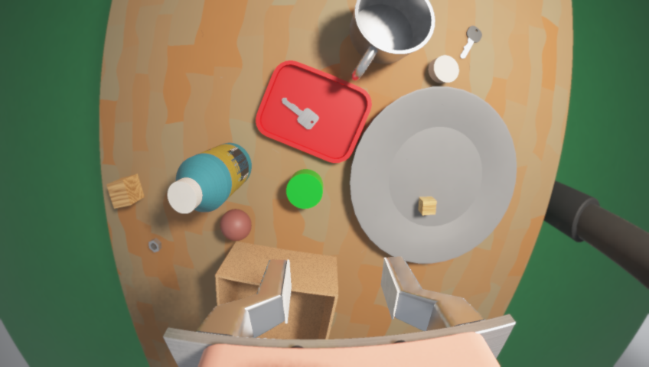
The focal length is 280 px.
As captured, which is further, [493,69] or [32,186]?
[32,186]

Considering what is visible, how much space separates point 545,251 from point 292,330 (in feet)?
5.292

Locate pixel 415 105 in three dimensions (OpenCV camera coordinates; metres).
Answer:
(0.111, -0.094, 0.323)

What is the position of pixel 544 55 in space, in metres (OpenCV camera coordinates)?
(0.335, -0.195, 0.309)

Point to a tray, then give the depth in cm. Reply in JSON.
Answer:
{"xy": [323, 99], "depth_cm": 33.5}

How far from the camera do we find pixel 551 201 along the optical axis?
0.431 meters

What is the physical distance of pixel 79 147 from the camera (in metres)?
1.147

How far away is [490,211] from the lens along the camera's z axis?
1.185 ft

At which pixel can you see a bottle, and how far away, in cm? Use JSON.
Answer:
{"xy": [210, 178], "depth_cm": 25.2}

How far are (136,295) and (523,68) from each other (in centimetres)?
76.0

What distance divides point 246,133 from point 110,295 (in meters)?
1.888

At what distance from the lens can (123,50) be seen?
315 mm

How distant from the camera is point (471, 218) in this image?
1.214 ft

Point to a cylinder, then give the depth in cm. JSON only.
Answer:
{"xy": [304, 189], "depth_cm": 34.1}

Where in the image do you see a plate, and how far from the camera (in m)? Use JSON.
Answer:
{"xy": [436, 164], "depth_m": 0.354}

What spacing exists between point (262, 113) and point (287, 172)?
3.23 inches

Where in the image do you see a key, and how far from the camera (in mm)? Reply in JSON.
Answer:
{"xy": [303, 115], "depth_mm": 337}

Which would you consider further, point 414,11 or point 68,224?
point 68,224

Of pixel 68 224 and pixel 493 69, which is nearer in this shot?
pixel 493 69

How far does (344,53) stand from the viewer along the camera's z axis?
0.322 metres

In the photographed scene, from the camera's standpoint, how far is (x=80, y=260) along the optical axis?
1.349m

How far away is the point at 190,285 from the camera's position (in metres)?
0.417

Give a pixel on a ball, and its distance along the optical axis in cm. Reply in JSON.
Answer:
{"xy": [236, 225], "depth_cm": 34.1}
